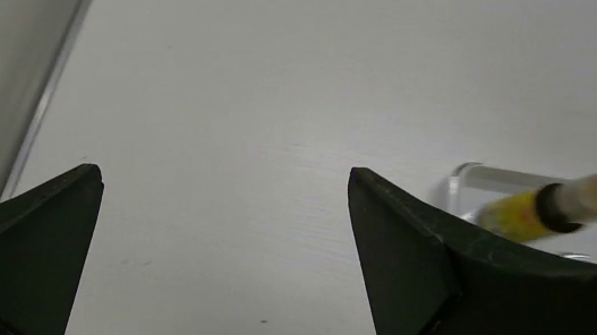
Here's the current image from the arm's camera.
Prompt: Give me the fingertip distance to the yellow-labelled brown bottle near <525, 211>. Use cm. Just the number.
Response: 28.4

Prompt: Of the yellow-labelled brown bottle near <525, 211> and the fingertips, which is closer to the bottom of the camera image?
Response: the yellow-labelled brown bottle near <525, 211>

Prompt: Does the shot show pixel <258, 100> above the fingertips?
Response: yes

